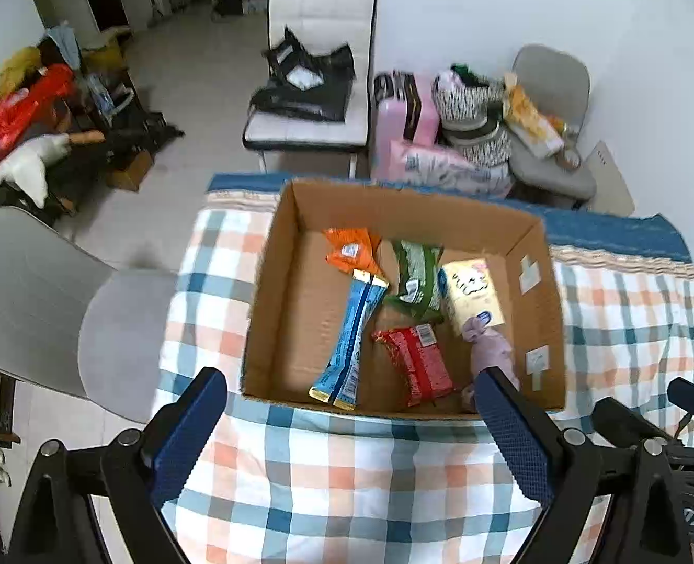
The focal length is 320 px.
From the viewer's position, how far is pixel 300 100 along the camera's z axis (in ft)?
3.160

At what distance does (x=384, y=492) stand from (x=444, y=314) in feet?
0.780

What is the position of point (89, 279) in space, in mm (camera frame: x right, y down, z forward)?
(-725, -3, 690)

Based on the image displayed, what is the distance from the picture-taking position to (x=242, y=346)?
38.2 cm

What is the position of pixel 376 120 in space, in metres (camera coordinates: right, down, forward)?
(0.111, -0.603, 1.090)

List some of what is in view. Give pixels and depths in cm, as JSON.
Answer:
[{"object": "red packet", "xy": [414, 363], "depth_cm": 35.4}, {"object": "open cardboard box", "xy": [273, 288], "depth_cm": 36.6}, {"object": "black bag", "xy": [310, 94], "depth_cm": 97.4}, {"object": "green packet", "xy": [417, 277], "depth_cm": 37.9}, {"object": "yellow tissue pack", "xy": [472, 293], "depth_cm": 37.4}, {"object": "orange packet", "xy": [349, 254], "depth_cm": 37.9}]

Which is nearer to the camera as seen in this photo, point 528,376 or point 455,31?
point 528,376

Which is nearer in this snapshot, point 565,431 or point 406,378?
point 565,431

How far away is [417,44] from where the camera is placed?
0.963 m

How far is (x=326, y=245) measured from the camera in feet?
1.468

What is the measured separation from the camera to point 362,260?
381mm

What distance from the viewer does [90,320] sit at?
2.232ft

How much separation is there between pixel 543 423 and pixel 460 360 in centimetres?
33.1

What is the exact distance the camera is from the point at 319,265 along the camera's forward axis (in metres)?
0.435

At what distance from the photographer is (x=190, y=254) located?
1.452 feet

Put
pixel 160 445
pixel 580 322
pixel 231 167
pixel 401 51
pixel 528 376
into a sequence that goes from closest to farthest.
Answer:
1. pixel 160 445
2. pixel 528 376
3. pixel 580 322
4. pixel 401 51
5. pixel 231 167

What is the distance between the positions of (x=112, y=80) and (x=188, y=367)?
201.4 centimetres

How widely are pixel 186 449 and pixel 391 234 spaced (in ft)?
1.301
